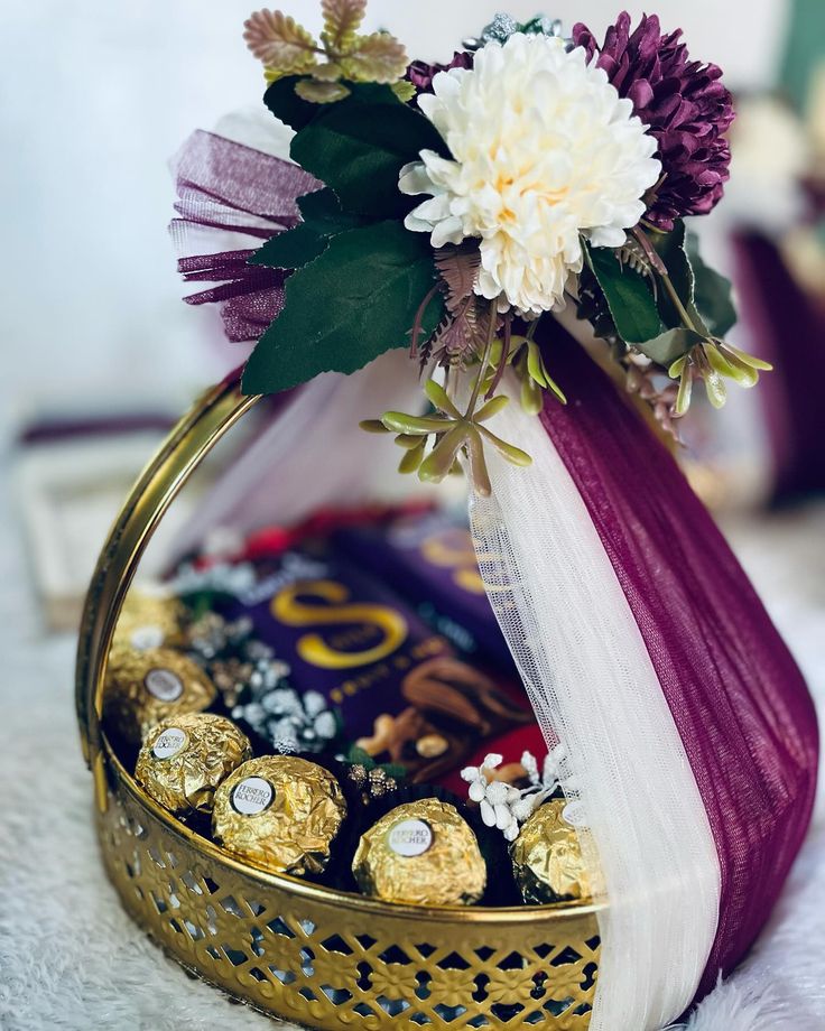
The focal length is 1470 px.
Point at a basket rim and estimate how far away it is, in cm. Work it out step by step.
Position in the image: (339, 893)
Endpoints: (119, 781), (599, 911)
Size in the image = √((599 − 119)² + (911 − 781)²) = 497 px
True size ≈ 11.9 cm
Depth = focal length × true size ÷ size in the image = 1470 × 11.9 ÷ 497 = 35.2 cm
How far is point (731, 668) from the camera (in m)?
0.39
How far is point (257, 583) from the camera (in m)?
0.52
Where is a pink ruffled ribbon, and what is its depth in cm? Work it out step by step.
Position in the image: (228, 215)
Endpoints: (223, 137), (241, 338)
Size in the image = √((241 − 223)² + (338 − 137)²) = 202 px
True size ≈ 5.2 cm
Depth = focal length × true size ÷ size in the image = 1470 × 5.2 ÷ 202 = 37.8 cm
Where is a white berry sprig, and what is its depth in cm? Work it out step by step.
Position in the image: (508, 796)
Endpoints: (471, 800), (557, 779)
Size in the image = √((557 − 471)² + (800 − 779)²) = 89 px
True size ≈ 2.2 cm
Depth = focal length × true size ÷ size in the image = 1470 × 2.2 ÷ 89 = 36.3 cm
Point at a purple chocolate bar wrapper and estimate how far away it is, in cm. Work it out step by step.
Position in the image: (337, 632)
Endpoints: (257, 565), (407, 702)
Size in the image = √((407 − 257)² + (702 − 565)²) = 203 px
True size ≈ 6.7 cm
Depth = focal length × true size ÷ size in the image = 1470 × 6.7 ÷ 203 = 48.5 cm
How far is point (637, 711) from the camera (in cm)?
36.6
